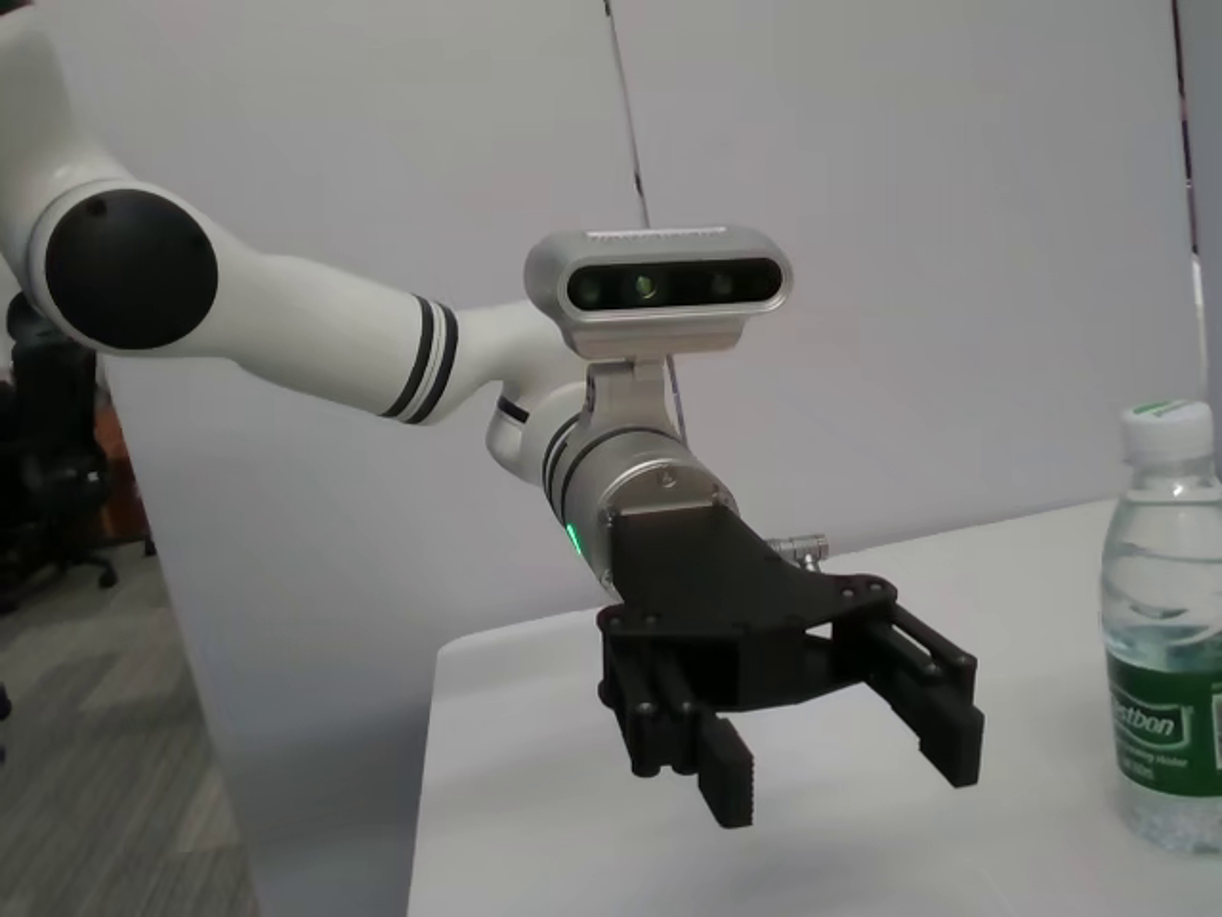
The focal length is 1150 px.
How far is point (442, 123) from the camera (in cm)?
79.8
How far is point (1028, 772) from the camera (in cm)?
54.6
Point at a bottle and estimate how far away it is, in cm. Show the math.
Pixel: (1165, 652)
Opposite edges: (1159, 404), (1159, 847)
Size in the image = 847 − 404 = 443 px
Physical size ≈ 18.4 cm
Depth = focal length × physical size ÷ size in the image = 1150 × 18.4 ÷ 443 = 47.8 cm
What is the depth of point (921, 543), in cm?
88.6
